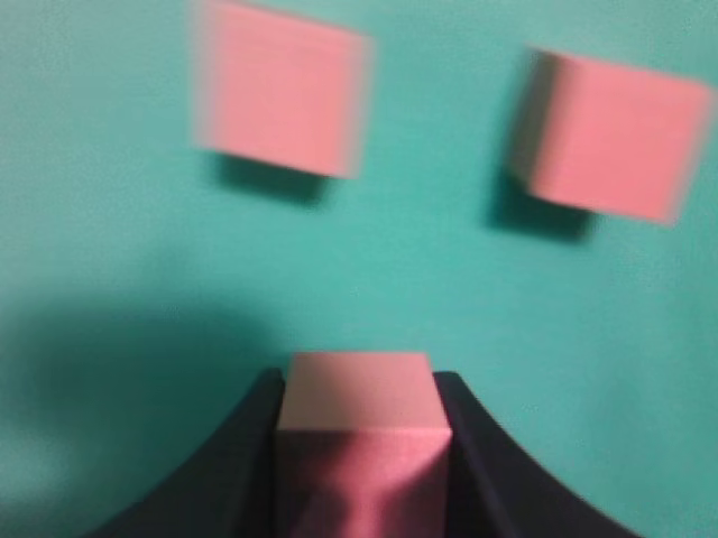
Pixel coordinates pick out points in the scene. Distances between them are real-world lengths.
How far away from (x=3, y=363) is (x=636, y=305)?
199 millimetres

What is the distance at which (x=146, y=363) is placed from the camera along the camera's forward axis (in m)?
0.178

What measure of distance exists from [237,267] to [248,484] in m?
0.093

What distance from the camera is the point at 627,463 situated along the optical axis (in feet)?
0.622

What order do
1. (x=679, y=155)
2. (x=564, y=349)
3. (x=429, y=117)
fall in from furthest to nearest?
1. (x=564, y=349)
2. (x=429, y=117)
3. (x=679, y=155)

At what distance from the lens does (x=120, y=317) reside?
6.78 inches

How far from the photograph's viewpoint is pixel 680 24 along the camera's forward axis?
131 mm

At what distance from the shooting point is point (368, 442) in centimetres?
9.0

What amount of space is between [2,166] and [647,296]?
0.618 feet

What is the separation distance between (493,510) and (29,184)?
0.150 meters

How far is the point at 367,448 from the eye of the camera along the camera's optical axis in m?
0.091

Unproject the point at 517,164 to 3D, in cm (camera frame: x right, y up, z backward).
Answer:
(3.9, 2.1, -13.9)

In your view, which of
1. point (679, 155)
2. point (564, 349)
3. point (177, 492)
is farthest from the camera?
point (564, 349)

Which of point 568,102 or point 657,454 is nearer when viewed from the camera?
point 568,102

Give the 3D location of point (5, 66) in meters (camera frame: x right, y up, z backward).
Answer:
(-0.093, 0.047, -0.144)

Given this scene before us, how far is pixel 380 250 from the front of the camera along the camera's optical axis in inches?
6.26

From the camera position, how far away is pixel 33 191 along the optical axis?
0.519 feet

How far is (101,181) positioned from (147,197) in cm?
1.3

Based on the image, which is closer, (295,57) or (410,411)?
(410,411)

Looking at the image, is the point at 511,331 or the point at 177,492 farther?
the point at 511,331

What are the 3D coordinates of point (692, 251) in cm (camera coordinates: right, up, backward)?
(9.3, -0.1, -15.7)

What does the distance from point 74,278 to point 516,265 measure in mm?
132

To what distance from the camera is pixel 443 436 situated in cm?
9.0
